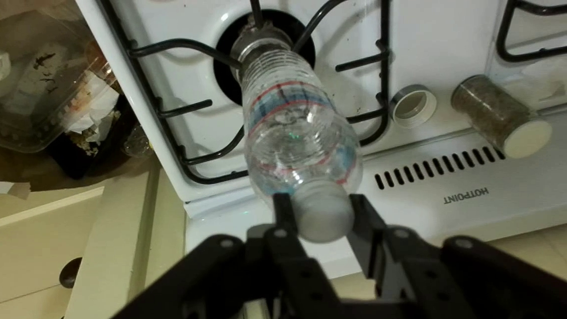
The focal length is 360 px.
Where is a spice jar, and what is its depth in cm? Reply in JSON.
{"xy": [500, 117], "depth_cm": 32.8}
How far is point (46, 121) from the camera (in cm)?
55.2
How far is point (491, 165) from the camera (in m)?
0.391
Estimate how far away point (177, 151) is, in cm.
39.3
